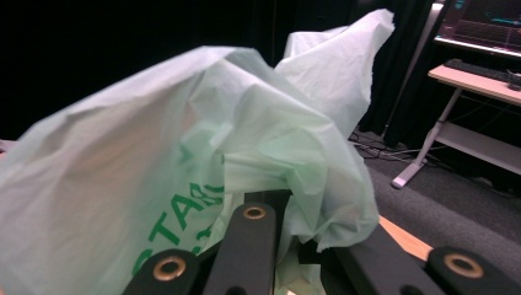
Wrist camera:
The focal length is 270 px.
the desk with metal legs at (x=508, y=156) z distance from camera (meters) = 1.627
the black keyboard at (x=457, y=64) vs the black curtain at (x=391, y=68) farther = black curtain
